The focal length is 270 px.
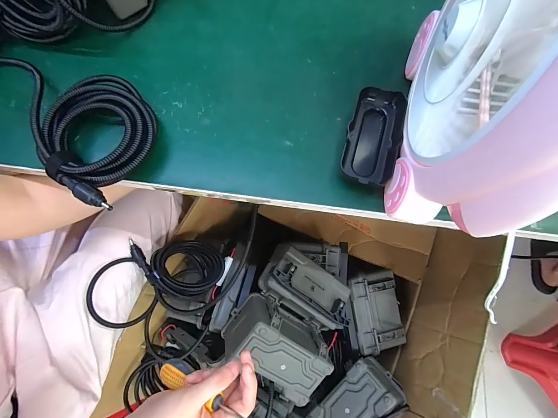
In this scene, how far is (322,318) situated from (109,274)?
0.363 m

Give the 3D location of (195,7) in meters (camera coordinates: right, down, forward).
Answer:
(-0.112, -0.271, 0.359)

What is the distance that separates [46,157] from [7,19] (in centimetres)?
20.6

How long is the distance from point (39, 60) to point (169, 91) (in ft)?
0.641

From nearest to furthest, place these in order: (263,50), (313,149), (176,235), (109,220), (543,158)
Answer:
(543,158)
(313,149)
(263,50)
(109,220)
(176,235)

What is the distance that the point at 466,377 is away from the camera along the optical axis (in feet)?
1.468

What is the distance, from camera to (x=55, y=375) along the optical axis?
1.137 ft

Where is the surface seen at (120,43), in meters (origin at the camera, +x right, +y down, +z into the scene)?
(-0.206, -0.215, 0.346)

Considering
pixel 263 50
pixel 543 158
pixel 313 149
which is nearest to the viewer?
pixel 543 158

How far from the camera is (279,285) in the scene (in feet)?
1.480

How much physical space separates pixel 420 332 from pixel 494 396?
1.921 ft

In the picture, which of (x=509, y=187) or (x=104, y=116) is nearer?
(x=509, y=187)

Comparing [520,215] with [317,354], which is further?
[317,354]

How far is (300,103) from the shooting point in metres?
0.316

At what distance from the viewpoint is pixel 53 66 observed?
355 mm

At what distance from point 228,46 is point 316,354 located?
0.468 metres

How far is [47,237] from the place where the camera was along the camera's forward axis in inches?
19.46

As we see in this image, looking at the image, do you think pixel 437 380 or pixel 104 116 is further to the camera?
pixel 437 380

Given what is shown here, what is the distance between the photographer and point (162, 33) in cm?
35.1

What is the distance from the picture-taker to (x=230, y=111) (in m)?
0.318

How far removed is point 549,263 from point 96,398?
4.319ft

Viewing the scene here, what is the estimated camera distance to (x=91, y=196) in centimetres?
26.2

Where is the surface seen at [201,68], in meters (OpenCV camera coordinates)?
(-0.096, -0.174, 0.331)
